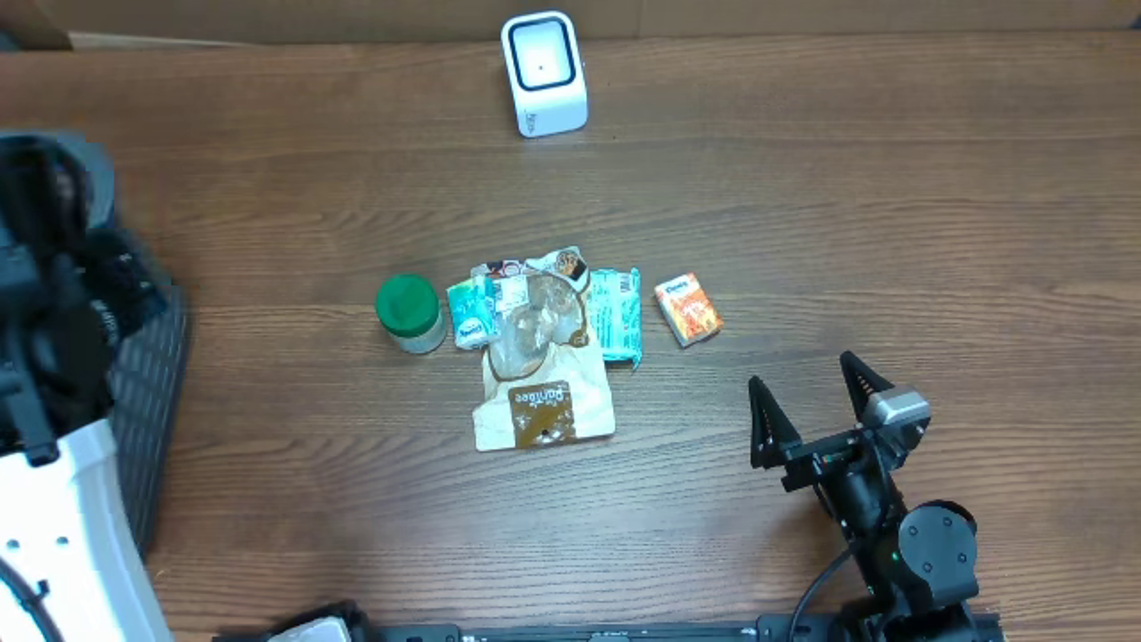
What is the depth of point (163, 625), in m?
0.388
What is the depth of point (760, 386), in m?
0.724
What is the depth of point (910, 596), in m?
0.621
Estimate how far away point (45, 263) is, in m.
0.380
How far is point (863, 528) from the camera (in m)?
0.670
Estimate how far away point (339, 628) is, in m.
0.662
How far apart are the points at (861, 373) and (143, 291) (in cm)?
58.9
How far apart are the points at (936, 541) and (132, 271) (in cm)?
58.9
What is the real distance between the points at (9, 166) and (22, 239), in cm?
4.0
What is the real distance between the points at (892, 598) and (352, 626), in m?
0.464
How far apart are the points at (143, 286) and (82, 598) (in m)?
0.252
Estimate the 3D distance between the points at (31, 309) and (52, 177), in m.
0.099
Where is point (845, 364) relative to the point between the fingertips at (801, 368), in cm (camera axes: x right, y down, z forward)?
4.6, -0.3, 1.3
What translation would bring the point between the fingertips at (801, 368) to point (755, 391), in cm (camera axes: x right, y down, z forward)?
-4.6, 2.0, -1.7
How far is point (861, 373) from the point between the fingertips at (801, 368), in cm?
5.4
